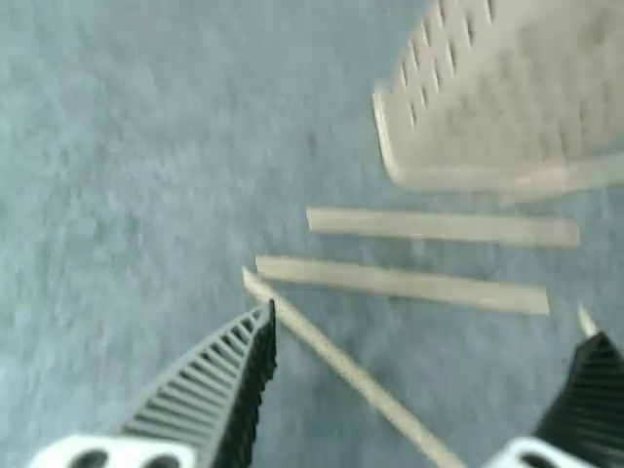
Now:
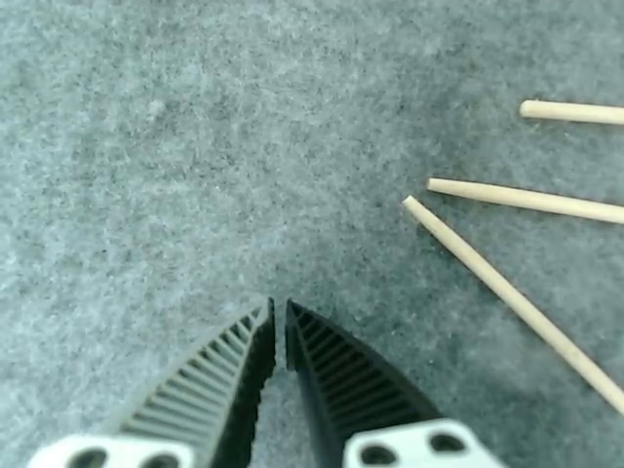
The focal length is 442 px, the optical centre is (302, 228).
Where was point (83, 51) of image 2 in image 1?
[42, 195]
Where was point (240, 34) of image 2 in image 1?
[142, 178]
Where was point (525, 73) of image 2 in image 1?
[309, 198]
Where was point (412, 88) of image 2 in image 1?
[246, 209]
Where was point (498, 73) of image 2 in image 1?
[295, 199]
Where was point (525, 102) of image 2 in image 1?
[309, 215]
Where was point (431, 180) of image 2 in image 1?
[259, 261]
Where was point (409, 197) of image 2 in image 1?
[247, 272]
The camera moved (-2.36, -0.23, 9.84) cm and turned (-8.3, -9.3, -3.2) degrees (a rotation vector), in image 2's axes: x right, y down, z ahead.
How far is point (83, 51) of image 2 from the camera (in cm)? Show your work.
Match in image 1: (42, 195)
Lens distortion: small
With the camera's turn undone = (42, 195) rotated by (8.3, 9.3, 3.2) degrees = (130, 123)
Shift in y = 123 − 51 = 72 px
Pixels from centre = 123 − 228 = -105 px
Depth = (focal length × move down − pixels from centre × move ahead) ÷ shift = (442 × (-0.23) − (-105) × 9.84) ÷ 72 = (-101.66 − (-1033.2)) ÷ 72 = 931.54 ÷ 72 = 12.9 cm
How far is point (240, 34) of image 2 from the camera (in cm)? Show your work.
Match in image 1: (142, 178)
Lens distortion: small
With the camera's turn undone = (142, 178) rotated by (8.3, 9.3, 3.2) degrees = (221, 108)
Shift in y = 108 − 34 = 74 px
Pixels from centre = 108 − 228 = -120 px
Depth = (focal length × move down − pixels from centre × move ahead) ÷ shift = (442 × (-0.23) − (-120) × 9.84) ÷ 74 = (-101.66 − (-1180.8)) ÷ 74 = 1079.14 ÷ 74 = 14.6 cm
